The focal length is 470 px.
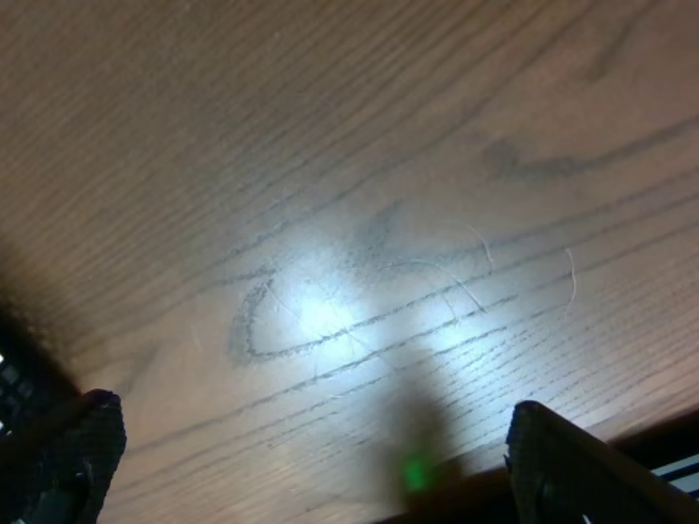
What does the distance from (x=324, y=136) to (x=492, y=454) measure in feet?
0.719

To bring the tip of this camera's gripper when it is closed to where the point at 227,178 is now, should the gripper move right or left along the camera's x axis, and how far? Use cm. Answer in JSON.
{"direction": "left", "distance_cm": 5.2}

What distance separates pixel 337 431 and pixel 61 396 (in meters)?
0.168

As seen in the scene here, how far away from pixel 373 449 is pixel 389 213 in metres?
0.155

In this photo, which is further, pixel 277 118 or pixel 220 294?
pixel 220 294

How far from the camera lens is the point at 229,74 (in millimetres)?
208

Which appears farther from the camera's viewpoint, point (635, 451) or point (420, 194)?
point (635, 451)

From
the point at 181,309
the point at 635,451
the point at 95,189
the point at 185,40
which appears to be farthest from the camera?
the point at 635,451

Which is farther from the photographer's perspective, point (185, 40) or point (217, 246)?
point (217, 246)

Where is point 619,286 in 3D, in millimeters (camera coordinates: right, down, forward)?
(137, 12, 251)

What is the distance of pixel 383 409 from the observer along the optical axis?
0.936ft

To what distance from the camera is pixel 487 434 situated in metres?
0.292

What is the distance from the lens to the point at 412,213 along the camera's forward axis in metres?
0.235

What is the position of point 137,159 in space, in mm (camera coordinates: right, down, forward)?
(-104, -50, 223)

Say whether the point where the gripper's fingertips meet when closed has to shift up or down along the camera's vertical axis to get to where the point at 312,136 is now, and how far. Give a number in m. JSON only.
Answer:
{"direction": "up", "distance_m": 0.093}

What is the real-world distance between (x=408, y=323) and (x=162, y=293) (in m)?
0.136

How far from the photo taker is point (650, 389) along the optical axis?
278 mm

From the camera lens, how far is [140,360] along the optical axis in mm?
272

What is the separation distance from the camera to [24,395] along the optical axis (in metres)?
0.246

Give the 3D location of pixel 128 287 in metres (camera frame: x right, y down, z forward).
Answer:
(-0.122, 0.014, 0.252)

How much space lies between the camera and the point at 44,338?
26.5 centimetres

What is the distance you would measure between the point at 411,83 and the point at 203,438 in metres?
0.243

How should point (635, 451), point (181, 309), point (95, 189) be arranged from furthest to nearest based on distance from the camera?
point (635, 451) > point (181, 309) > point (95, 189)

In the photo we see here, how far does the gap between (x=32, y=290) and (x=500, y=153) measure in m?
0.259

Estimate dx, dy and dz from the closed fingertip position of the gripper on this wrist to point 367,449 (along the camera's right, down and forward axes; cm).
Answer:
(1.9, 8.3, 20.4)

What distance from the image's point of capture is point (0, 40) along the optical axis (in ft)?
0.657

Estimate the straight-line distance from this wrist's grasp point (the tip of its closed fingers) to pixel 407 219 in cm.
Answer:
15.6
